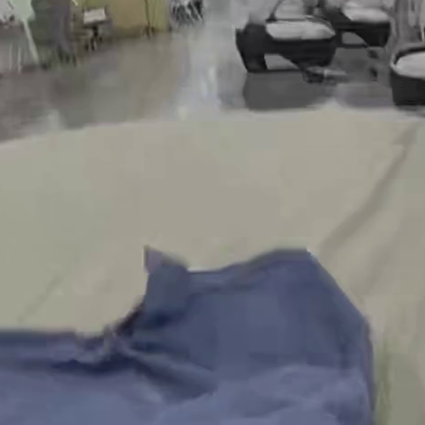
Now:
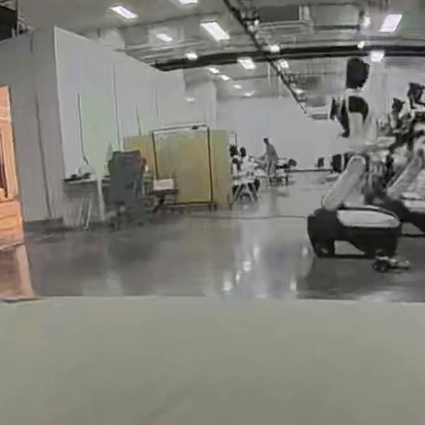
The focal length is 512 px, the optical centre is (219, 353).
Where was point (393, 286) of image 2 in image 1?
[330, 97]
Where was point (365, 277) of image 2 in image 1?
[300, 90]
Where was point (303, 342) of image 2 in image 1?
[127, 166]
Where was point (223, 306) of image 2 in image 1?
[73, 139]
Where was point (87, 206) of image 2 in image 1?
[16, 51]
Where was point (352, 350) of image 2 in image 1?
[171, 169]
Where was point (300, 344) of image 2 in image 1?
[121, 170]
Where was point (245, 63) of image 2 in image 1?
out of view
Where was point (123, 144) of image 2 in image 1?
out of view
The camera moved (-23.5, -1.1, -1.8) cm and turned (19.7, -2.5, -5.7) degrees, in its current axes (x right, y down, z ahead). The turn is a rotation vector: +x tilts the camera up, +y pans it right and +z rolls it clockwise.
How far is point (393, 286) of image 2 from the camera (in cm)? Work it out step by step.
Match in image 1: (330, 97)
Lens distortion: too large to triangulate
Depth by eye ~ 302.9 cm
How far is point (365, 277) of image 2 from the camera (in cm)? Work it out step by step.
Match in image 1: (300, 90)
Lens distortion: too large to triangulate
Depth by eye ~ 330.0 cm
